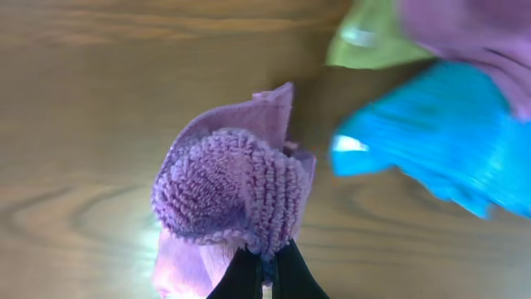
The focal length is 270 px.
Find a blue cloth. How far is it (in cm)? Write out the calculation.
Position in the image: (440, 129)
Endpoints: (428, 190), (465, 64)
Span in pixels = √((465 - 428)² + (190 - 64)²) = 131 px
Real span ≈ 13.9 cm
Depth = focal length · real span / span in pixels = 270 · 13.9 / 131 = 28.6 cm
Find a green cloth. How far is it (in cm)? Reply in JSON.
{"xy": [371, 45], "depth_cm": 29.1}
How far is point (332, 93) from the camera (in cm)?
31.4
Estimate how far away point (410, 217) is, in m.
0.308
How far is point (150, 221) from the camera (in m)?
0.330
